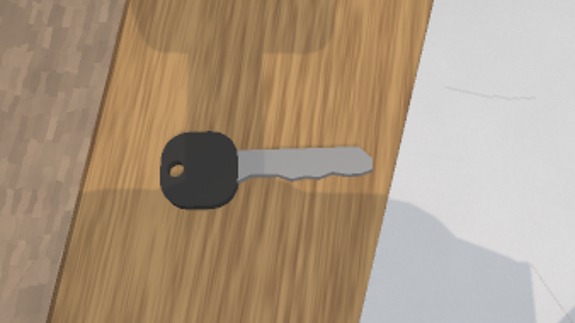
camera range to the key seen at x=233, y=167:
17.4 centimetres
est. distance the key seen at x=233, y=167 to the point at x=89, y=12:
102.3 centimetres
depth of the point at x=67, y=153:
105.2 centimetres
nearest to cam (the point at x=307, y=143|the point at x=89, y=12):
the point at x=307, y=143
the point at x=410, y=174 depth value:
17.2 centimetres
